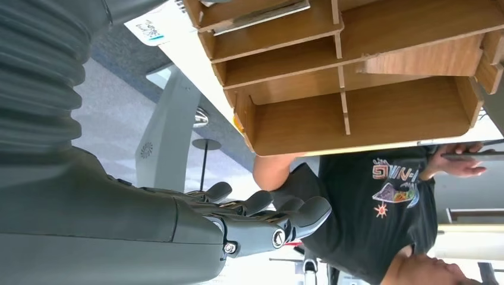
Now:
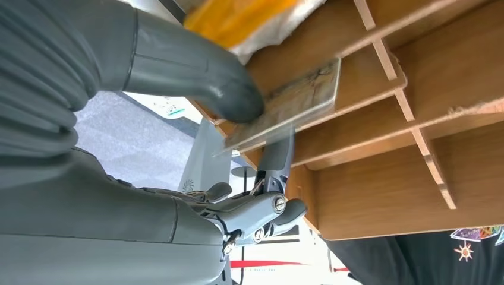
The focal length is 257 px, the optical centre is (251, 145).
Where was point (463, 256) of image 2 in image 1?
[379, 214]
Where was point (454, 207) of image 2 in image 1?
[349, 133]
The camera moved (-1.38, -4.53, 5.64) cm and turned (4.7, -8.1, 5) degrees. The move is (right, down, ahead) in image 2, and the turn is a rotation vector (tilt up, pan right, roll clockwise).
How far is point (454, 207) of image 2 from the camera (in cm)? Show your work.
Match in image 1: (349, 133)
Lens distortion: small
Corrected for the turn = (349, 133) rotated by (-4.7, 8.1, -5) degrees = (392, 143)
Disparity in y = 143 - 207 = -64 px
Pixels from centre = 143 - 145 = -2 px
Depth = (focal length * move down - pixels from centre * move ahead) / disparity = (257 * (-4.53) - (-2) * 5.64) / (-64) = (-1164.21 - (-11.28)) / (-64) = -1152.93 / (-64) = 18.0 cm
